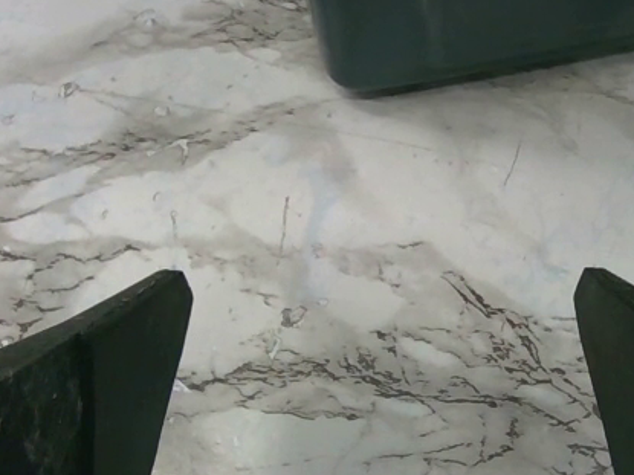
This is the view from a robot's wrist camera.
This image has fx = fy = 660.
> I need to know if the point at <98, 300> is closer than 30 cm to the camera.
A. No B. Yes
B.
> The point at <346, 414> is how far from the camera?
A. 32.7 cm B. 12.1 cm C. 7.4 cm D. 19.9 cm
D.
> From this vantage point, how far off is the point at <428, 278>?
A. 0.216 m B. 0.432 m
A.
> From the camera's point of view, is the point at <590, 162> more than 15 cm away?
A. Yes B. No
A.
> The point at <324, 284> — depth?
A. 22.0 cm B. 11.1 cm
A.
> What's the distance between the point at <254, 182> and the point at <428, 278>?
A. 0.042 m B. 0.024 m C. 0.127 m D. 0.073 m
D.
